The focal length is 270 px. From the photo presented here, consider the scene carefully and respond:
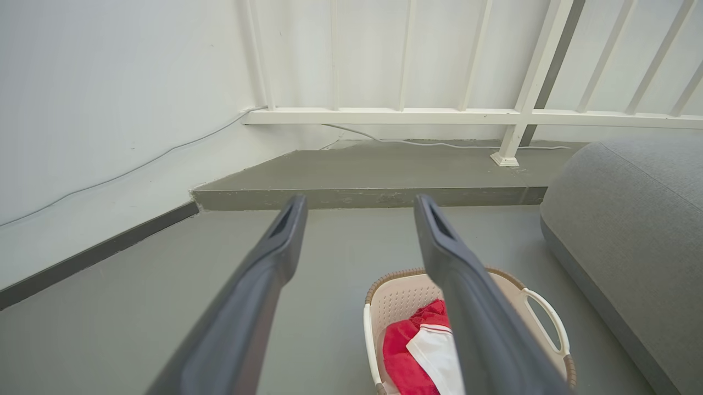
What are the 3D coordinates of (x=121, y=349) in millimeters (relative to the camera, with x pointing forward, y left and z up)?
(486, 437, -308)

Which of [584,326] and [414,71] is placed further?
[414,71]

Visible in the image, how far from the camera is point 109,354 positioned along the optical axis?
479 mm

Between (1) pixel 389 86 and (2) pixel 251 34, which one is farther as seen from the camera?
(1) pixel 389 86

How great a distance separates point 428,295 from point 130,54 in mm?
773

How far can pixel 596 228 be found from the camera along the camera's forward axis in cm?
49.6

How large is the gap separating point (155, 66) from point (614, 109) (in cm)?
139.6

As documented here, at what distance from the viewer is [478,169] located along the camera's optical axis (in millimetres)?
889

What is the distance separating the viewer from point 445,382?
0.40m

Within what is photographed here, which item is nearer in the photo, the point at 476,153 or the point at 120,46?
the point at 120,46

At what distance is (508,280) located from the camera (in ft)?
1.54

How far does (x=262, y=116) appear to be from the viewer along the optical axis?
2.555ft

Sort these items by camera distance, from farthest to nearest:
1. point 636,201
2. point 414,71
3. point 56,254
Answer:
point 414,71 → point 56,254 → point 636,201

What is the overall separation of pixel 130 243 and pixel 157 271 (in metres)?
0.14

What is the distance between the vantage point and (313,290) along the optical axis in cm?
59.9

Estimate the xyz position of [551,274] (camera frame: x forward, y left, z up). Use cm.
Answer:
(63.0, -48.5, -20.7)

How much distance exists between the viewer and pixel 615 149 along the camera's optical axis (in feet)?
1.64

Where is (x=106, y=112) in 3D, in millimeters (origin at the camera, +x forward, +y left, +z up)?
(545, 515, 163)

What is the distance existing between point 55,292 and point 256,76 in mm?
715

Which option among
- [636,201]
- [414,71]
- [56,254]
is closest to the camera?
[636,201]

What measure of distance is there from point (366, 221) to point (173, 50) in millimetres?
629

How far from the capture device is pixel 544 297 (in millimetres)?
583

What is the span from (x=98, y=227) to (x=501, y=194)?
3.603ft
